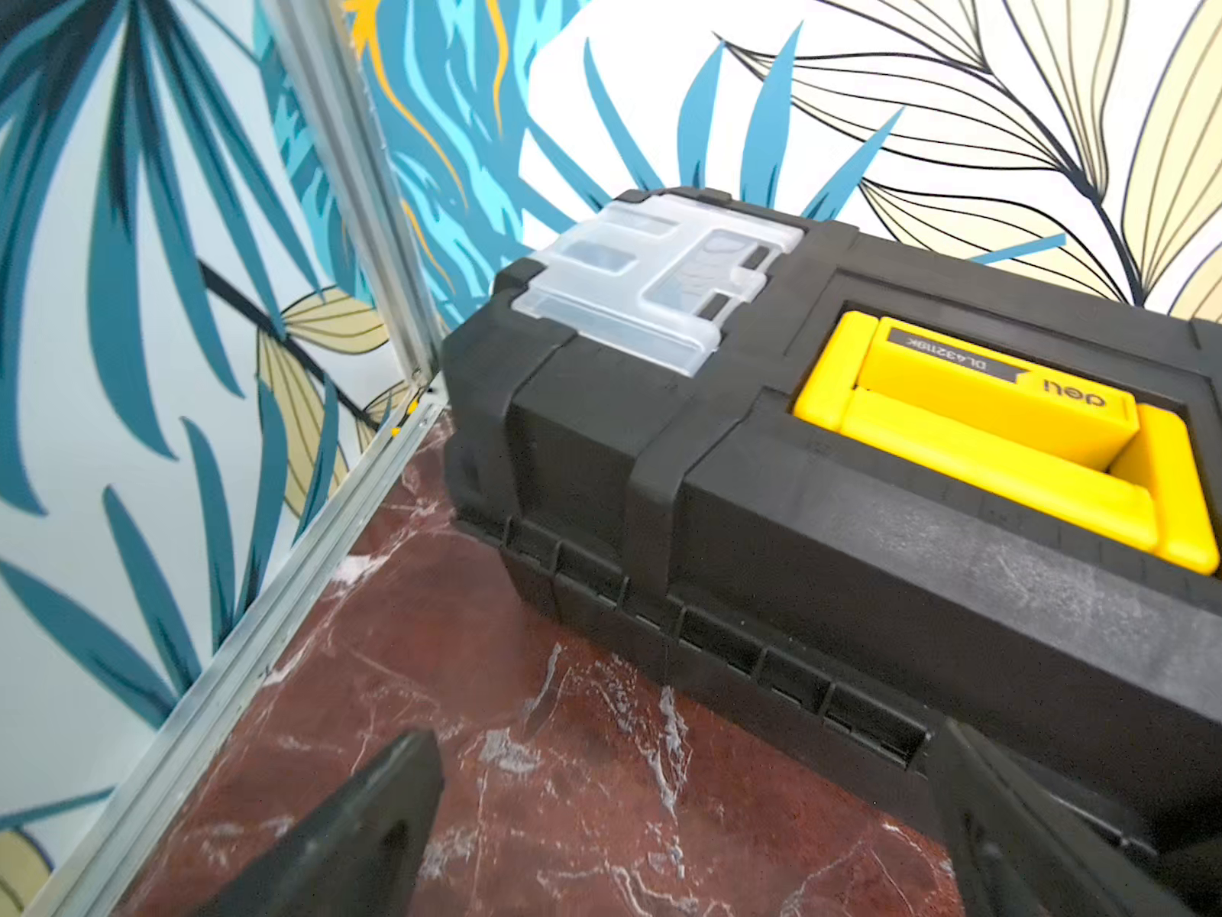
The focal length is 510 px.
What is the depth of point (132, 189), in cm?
25.6
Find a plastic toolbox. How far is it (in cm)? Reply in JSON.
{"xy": [859, 575], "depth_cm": 15.1}
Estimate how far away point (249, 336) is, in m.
0.33
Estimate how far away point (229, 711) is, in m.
0.29
